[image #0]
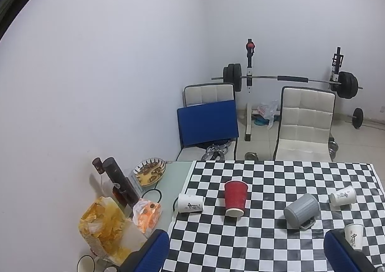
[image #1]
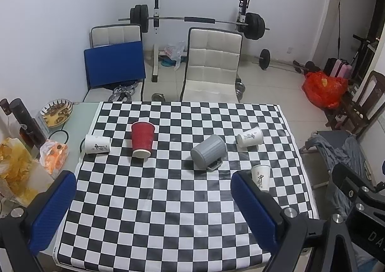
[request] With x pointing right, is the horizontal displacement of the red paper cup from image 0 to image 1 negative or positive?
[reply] Negative
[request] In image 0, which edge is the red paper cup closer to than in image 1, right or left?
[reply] Right
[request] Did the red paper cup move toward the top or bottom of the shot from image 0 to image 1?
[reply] Top
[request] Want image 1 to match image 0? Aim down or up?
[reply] Up
